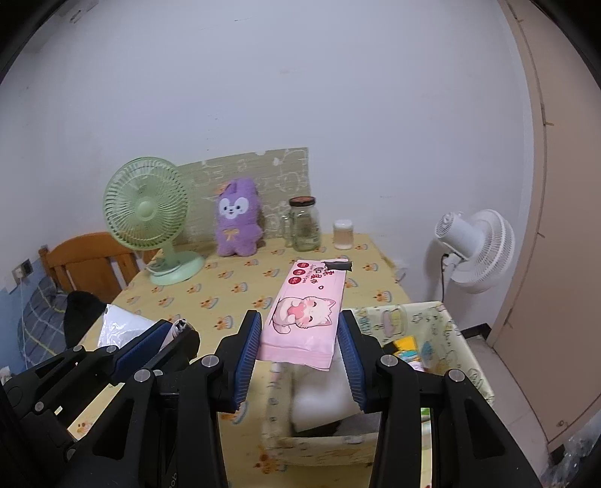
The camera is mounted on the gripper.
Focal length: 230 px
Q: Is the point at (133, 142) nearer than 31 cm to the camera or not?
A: No.
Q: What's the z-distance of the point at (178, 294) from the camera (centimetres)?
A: 49.3 cm.
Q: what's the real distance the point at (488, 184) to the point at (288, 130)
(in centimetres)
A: Estimated: 79.2 cm.
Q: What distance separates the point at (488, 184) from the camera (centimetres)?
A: Its depth is about 65.7 cm.
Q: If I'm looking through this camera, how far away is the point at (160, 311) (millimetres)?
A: About 431 mm.
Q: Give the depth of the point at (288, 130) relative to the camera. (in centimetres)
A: Approximately 60.4 cm.
